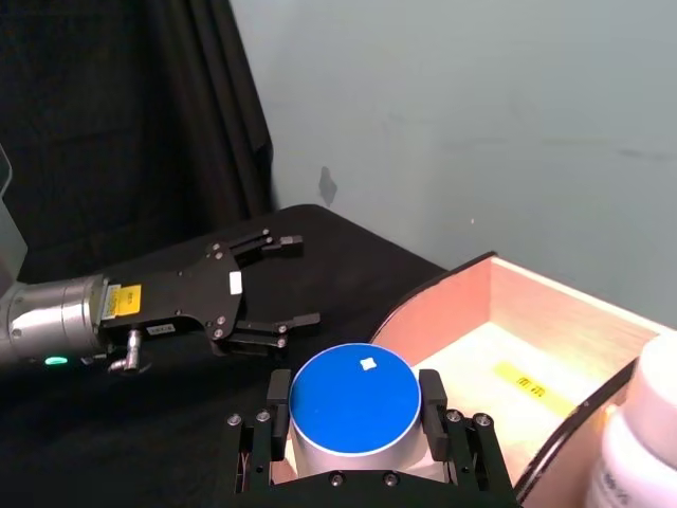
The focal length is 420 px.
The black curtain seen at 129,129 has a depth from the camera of seven hundred eighty-six millimetres.
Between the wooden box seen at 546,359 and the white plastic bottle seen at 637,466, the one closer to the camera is the white plastic bottle.
